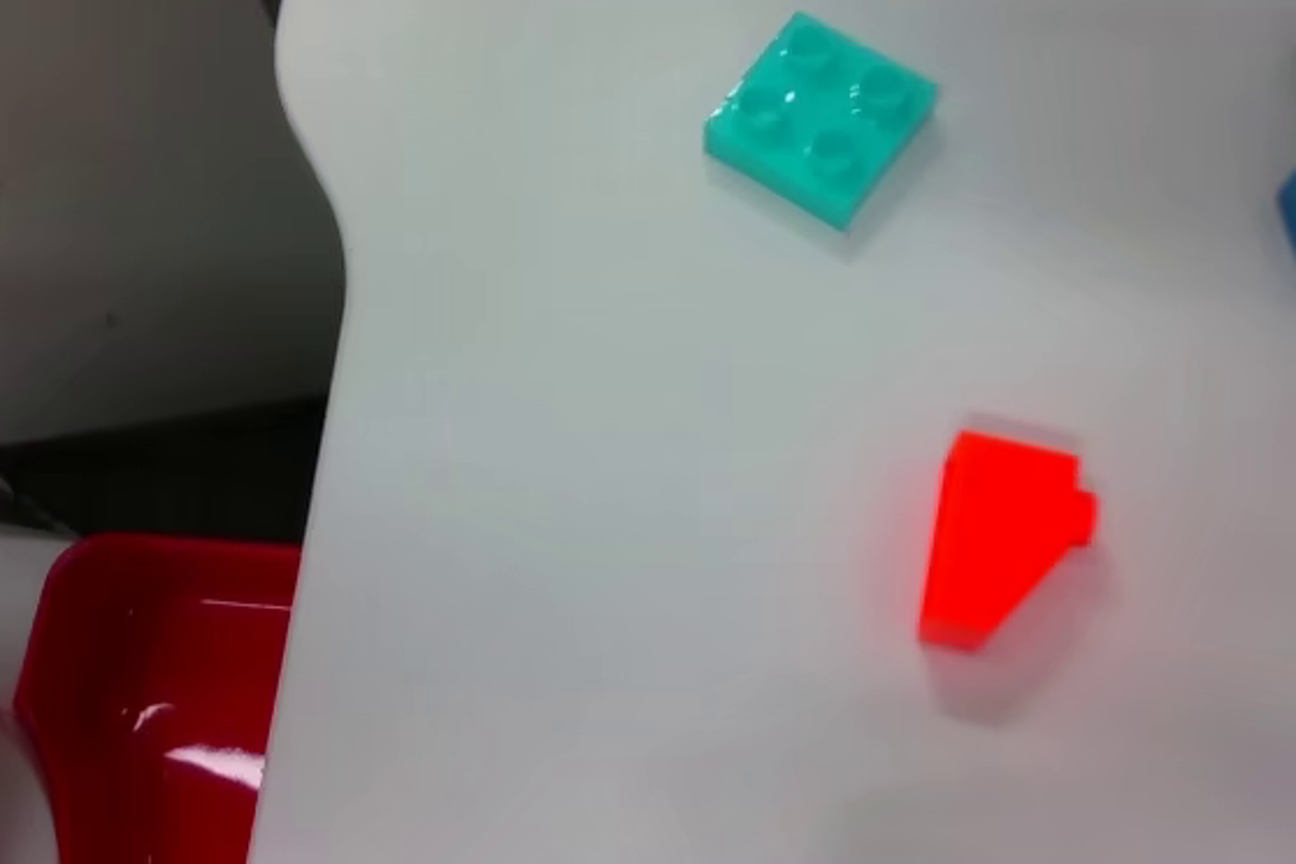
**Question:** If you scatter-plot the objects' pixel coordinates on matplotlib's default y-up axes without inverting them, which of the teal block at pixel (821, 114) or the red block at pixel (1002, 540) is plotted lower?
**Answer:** the teal block

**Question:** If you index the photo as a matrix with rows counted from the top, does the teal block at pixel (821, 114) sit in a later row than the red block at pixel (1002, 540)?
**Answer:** no

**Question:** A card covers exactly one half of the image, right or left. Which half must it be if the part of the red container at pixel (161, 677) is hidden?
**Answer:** left

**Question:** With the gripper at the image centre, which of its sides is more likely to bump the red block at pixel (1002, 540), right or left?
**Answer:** right

